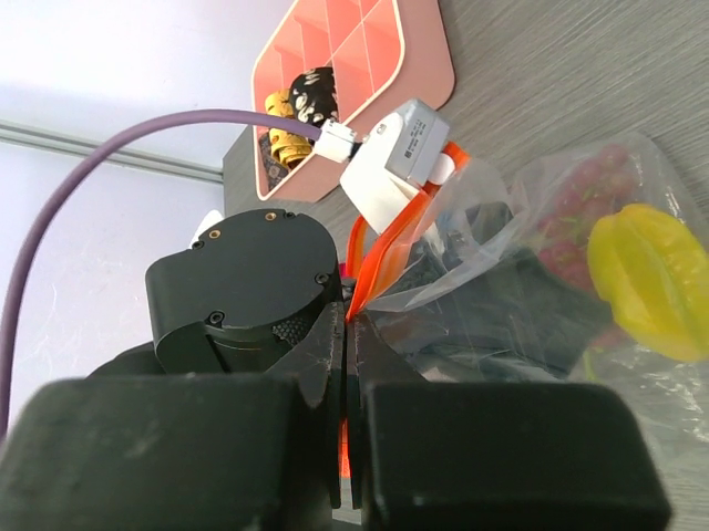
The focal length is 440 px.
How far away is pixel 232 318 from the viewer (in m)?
0.143

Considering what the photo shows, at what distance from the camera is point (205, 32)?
663 millimetres

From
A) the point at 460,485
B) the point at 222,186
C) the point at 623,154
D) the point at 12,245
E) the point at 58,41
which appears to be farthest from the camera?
the point at 222,186

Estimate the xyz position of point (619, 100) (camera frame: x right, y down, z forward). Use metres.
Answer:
(0.191, -0.120, 0.311)

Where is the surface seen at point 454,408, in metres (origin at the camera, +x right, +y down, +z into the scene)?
(0.008, 0.011, 0.034)

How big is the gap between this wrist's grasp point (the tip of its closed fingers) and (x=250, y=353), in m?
0.038

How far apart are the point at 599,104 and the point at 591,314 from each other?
0.159m

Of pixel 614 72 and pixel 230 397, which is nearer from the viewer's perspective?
pixel 230 397

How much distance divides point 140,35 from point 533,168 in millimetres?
622

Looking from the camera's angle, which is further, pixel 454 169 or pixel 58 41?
pixel 58 41

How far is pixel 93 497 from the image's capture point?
0.097 ft

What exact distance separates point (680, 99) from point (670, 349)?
0.534 ft

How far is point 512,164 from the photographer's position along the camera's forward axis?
1.239 feet

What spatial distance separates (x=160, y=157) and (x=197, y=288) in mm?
918

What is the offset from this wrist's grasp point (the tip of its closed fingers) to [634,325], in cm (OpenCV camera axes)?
(17.8, 2.0, 12.1)

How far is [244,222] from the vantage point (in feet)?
0.544

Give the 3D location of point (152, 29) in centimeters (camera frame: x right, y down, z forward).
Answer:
(-30.6, -35.5, 64.5)

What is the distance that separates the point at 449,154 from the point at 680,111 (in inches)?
7.24

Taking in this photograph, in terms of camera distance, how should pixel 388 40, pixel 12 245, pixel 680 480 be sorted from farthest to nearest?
pixel 12 245
pixel 388 40
pixel 680 480

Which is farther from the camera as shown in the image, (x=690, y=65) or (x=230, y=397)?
(x=690, y=65)

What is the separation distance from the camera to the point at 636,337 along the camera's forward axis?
0.899ft

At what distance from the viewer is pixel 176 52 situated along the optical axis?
0.691m

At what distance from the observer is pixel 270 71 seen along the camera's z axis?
65.5 cm

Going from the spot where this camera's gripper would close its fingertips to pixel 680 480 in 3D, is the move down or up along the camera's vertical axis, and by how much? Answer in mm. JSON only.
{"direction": "down", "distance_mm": 114}

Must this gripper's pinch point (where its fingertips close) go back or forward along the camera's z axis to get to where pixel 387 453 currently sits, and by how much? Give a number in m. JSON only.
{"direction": "back", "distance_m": 0.117}

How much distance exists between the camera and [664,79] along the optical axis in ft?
0.950

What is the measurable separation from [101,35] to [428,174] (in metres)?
0.677
